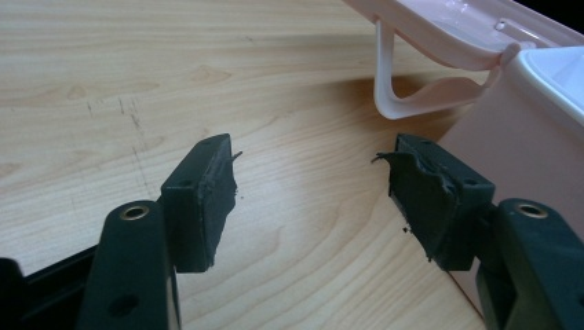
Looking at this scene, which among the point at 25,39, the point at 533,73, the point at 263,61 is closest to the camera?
the point at 533,73

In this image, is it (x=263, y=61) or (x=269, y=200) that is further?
(x=263, y=61)

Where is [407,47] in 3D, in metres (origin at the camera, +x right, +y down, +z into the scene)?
(0.172, -0.177, 0.446)

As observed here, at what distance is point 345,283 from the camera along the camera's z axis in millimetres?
192

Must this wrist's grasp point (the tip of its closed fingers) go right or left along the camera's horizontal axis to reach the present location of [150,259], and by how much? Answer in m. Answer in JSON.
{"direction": "left", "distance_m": 0.032}

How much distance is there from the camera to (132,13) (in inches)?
11.62

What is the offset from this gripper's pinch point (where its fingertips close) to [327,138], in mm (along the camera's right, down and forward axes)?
(27, -20, 162)

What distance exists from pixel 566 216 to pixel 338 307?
0.130 meters

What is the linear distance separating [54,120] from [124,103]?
4.5 cm

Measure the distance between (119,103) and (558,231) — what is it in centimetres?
25.5

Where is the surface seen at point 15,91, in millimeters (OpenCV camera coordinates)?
(-191, -51, 205)

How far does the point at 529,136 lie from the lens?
154mm

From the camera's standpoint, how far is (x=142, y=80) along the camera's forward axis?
24.5 centimetres

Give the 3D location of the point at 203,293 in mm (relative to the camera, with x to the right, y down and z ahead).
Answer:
(-49, 71, 165)

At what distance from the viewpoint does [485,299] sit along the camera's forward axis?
71 mm

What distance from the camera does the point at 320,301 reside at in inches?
7.12

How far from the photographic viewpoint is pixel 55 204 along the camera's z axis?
0.170 m

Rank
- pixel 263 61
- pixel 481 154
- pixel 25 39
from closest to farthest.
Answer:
pixel 481 154
pixel 25 39
pixel 263 61

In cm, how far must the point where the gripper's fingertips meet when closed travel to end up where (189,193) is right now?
4.7

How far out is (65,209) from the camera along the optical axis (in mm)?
170

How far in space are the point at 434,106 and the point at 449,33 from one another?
0.349ft

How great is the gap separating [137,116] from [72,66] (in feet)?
0.230

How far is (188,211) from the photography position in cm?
7.5

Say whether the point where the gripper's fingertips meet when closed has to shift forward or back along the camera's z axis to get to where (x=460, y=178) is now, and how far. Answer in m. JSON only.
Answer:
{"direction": "back", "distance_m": 0.030}

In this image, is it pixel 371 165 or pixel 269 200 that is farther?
pixel 371 165

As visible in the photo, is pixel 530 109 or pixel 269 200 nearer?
pixel 530 109

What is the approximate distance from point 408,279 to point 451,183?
0.507ft
